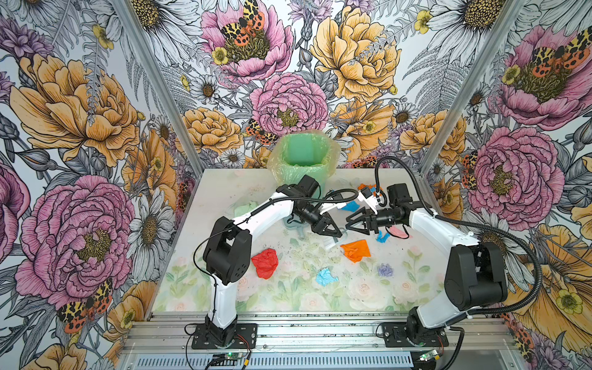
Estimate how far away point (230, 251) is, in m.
0.51
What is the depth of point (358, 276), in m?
0.89
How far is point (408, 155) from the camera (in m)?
1.22
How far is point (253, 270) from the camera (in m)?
0.88
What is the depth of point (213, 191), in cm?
113.0
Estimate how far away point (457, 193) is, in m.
1.02
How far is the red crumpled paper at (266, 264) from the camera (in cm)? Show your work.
Edge pixels: (256, 268), (277, 259)
Actual size ≈ 8.7 cm
Size in pixels = sqrt((277 - 256)^2 + (268 - 259)^2) = 23 px
Focal length ≈ 230 px
Distance from the camera = focal length * actual size / size in pixels = 230 * 8.7 / 23 = 87.0 cm
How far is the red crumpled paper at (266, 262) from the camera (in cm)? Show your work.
Edge pixels: (261, 251), (271, 274)
Actual size ≈ 9.7 cm
Size in pixels = sqrt((271 - 261)^2 + (274 - 251)^2) = 25 px
Distance from the camera = focal length * actual size / size in pixels = 230 * 9.7 / 25 = 89.2 cm
